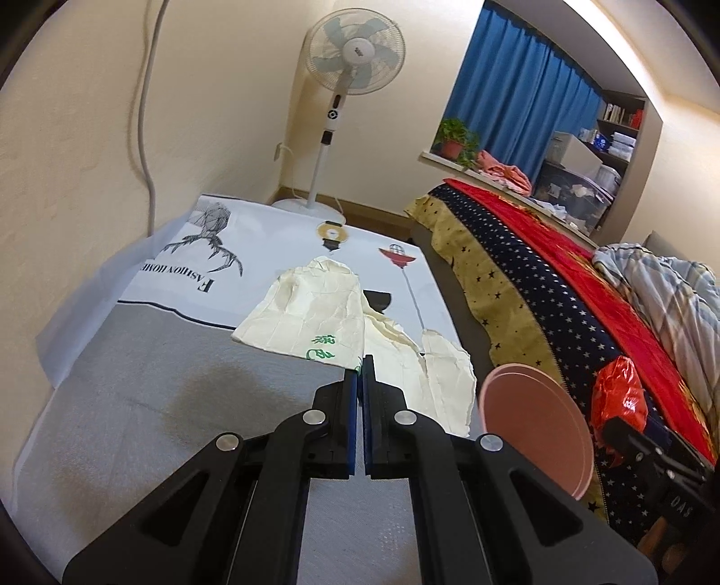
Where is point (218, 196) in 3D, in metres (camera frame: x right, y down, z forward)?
(-0.289, -0.197, 0.487)

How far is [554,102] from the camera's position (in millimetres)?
1588

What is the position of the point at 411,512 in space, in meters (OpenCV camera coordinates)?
(0.043, 0.186, 0.178)

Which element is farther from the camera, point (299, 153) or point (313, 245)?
point (299, 153)

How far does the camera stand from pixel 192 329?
26.5 centimetres

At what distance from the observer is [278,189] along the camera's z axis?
1.44 m

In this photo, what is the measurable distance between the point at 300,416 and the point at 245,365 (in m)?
0.21

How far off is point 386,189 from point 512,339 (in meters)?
1.26

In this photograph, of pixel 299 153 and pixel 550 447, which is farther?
pixel 299 153

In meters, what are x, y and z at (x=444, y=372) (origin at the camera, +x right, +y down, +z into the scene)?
(0.051, 0.047, 0.156)

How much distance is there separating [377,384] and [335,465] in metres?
0.04

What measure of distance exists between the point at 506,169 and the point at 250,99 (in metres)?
1.64

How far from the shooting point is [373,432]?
76 mm

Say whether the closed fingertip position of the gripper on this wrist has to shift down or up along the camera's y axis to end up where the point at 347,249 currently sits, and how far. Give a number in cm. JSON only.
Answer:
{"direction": "up", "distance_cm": 11.5}

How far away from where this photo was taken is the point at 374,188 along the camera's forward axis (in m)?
1.53

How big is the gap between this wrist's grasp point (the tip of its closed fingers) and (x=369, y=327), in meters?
0.04

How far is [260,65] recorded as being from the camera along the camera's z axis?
0.50 metres

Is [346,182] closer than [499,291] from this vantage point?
No

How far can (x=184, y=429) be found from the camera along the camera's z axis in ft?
0.59

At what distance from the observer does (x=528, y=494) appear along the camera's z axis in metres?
0.05

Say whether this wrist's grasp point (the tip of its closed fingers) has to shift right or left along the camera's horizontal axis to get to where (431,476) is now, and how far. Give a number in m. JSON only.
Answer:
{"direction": "right", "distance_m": 0.017}

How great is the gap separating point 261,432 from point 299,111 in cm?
150.2

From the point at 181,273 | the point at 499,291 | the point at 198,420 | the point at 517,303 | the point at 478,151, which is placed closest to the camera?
the point at 198,420

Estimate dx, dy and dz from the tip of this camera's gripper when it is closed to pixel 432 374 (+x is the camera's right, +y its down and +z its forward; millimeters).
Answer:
(43, 13, 26)

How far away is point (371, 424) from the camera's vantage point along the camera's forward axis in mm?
80

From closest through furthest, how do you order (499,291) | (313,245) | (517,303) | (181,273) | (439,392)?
(439,392)
(181,273)
(313,245)
(517,303)
(499,291)

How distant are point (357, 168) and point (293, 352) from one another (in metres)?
1.52
